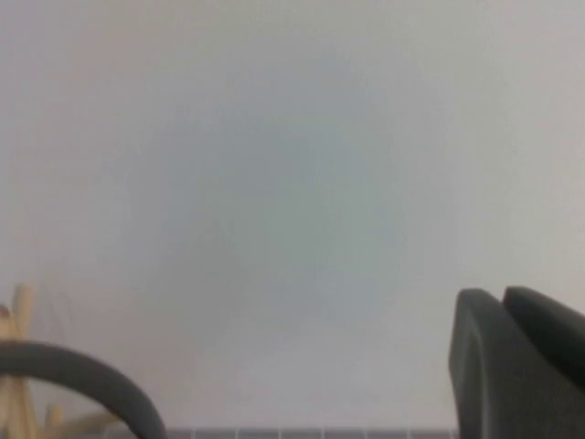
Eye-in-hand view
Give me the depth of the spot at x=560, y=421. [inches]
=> I'd estimate 2.7 in.
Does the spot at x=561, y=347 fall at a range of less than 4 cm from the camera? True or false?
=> false
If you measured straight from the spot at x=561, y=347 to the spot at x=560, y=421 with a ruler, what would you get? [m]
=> Somewhere around 0.023 m.
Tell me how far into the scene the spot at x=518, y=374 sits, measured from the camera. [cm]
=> Roughly 8.1 cm.
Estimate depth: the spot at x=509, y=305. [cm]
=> Depth: 10.6 cm.
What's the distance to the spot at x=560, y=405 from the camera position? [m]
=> Its depth is about 0.073 m.
